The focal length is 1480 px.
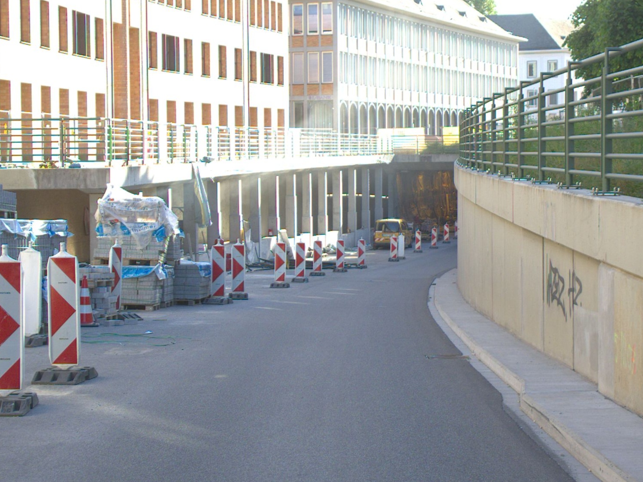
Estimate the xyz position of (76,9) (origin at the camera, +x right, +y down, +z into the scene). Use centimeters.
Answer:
(-1147, -1076, 6887)

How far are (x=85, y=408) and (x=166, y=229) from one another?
15270 mm

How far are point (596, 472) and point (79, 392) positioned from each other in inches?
237

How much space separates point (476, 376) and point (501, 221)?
7824mm

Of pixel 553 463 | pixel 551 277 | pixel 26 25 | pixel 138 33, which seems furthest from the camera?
pixel 138 33

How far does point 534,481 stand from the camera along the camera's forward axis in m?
8.67

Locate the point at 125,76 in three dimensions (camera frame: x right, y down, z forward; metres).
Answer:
(-10.09, -8.43, 75.82)

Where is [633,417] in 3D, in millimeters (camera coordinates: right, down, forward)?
(2211, 1242, 10517)

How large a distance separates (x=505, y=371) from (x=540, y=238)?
2.48m

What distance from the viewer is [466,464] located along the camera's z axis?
928 cm

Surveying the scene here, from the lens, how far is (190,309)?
2693 cm

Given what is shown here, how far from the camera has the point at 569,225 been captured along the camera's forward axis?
13.9 m

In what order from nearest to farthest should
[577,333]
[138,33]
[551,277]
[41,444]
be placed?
1. [41,444]
2. [577,333]
3. [551,277]
4. [138,33]

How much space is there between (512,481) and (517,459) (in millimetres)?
821

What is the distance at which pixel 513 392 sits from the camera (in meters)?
13.3

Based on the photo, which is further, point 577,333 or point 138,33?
point 138,33

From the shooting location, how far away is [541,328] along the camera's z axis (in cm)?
1703

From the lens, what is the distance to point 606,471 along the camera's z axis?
28.5 ft

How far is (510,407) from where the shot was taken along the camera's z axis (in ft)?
40.0

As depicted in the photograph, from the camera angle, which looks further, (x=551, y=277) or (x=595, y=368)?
(x=551, y=277)

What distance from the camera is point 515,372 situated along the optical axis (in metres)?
14.1

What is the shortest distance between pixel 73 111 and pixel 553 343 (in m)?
53.6

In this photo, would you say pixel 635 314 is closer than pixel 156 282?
Yes
